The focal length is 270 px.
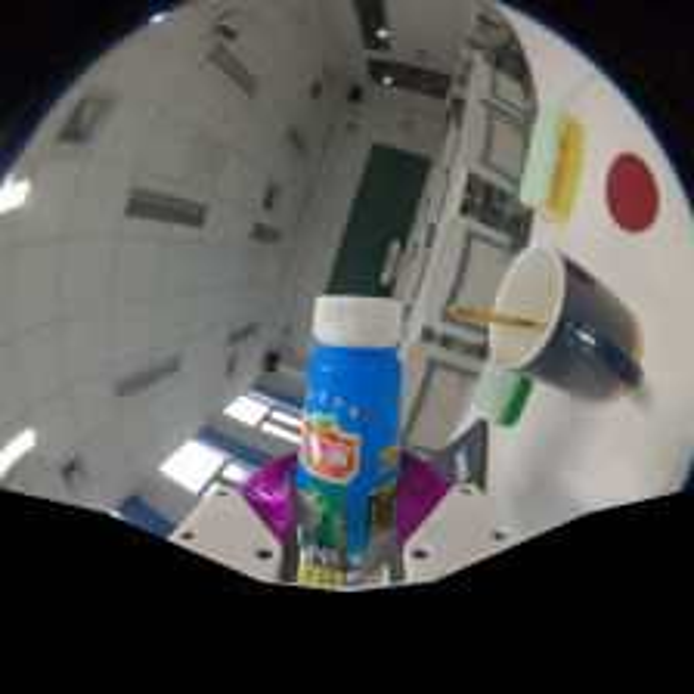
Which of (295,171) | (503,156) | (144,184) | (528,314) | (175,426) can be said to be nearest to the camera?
(528,314)

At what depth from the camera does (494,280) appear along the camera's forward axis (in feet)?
2.965

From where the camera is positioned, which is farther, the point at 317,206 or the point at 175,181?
the point at 317,206

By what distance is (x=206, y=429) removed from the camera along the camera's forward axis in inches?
166.76

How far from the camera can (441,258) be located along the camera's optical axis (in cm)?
90.5

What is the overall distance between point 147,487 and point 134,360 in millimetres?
1954

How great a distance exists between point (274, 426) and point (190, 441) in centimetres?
183.5

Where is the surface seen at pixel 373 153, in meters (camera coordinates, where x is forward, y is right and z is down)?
(5.538, 0.652, -4.841)

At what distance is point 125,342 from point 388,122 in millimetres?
7498

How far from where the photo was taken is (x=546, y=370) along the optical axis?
0.122 metres

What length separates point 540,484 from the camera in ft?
0.534

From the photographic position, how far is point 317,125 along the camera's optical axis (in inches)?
172.62

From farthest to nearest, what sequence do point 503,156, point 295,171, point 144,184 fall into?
point 295,171 > point 144,184 > point 503,156

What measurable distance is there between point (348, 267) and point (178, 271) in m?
4.179

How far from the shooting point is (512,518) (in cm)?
17.4

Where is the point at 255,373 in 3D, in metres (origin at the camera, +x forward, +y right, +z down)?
(6.129, -2.159, 0.643)

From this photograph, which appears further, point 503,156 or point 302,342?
point 302,342

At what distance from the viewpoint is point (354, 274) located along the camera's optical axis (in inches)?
245.32

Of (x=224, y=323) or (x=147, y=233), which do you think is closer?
(x=147, y=233)

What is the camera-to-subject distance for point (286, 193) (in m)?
4.616

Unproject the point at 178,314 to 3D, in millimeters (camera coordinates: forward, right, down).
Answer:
(2971, -2164, -403)

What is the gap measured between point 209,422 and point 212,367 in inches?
47.49

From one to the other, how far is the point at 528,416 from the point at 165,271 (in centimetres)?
334.8
